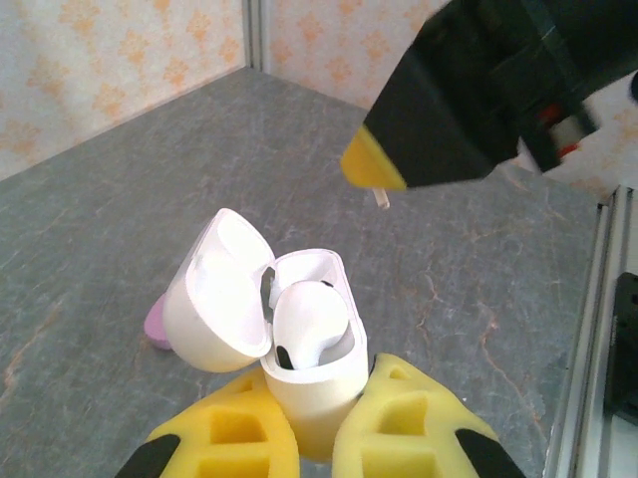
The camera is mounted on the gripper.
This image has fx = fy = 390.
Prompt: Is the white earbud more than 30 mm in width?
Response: Nope

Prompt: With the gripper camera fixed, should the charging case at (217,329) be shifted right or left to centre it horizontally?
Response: right

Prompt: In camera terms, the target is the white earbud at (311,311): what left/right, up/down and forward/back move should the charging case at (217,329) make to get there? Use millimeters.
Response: 16 to the right, 2 up and 8 forward

